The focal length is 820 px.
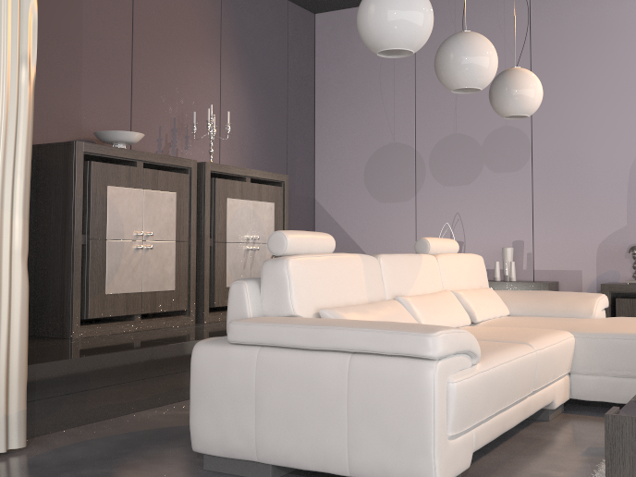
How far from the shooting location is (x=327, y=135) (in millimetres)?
7487

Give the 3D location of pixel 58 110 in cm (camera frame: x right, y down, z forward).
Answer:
(-155, -76, 483)

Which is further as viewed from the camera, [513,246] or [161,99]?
[513,246]

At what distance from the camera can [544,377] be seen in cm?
356

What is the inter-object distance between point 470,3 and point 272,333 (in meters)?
4.90

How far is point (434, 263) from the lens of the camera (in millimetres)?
4330

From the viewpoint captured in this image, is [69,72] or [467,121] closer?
[69,72]

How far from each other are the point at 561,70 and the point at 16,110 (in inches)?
183

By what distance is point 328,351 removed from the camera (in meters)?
2.69

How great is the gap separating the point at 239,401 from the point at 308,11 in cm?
537

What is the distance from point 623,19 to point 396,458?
4.87 m

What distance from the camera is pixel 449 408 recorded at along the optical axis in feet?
8.42

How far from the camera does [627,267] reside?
245 inches

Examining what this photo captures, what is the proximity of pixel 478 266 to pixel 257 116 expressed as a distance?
8.50 feet

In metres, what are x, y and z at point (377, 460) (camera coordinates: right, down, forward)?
(0.18, 0.68, 2.56)

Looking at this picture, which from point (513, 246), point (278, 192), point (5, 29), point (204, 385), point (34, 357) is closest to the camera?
point (204, 385)

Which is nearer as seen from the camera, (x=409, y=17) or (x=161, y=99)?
(x=409, y=17)

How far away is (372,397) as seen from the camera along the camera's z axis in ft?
8.43

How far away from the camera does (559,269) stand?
254 inches

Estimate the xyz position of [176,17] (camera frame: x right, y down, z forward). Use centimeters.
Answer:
(-102, -159, 580)

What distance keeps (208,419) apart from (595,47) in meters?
4.79

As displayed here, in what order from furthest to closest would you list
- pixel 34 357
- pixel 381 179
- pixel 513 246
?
pixel 381 179, pixel 513 246, pixel 34 357

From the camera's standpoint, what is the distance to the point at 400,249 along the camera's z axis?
23.4 feet
